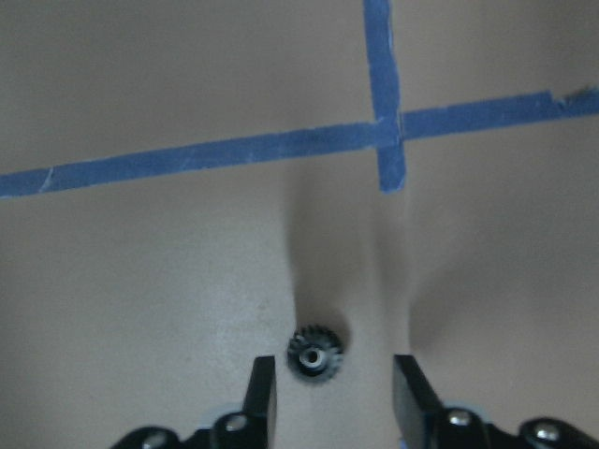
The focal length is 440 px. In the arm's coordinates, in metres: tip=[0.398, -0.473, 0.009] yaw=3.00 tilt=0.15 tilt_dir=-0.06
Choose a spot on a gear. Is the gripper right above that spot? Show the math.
Gear: at (314, 350)
Spot straight below the gripper: (336, 361)
Offset right in the image ≈ -0.009 m
Offset up in the image ≈ 0.005 m
Image right, in the arm's axes = (cos(yaw), sin(yaw)) = (cos(3.00), sin(3.00)) = (-0.990, 0.141)
Image up, in the arm's axes = (-sin(yaw), cos(yaw)) = (-0.141, -0.990)
Move = offset right × image right + offset up × image up = -0.009 × (-0.990, 0.141) + 0.005 × (-0.141, -0.990) = (0.008, -0.006) m
Target = tip + move = (0.398, -0.473) + (0.008, -0.006) = (0.406, -0.479) m
Distance to move = √(0.008² + (-0.006)²) = 0.010 m
Lined up (within 0.02 m)? 0.010 < 0.02, so yes
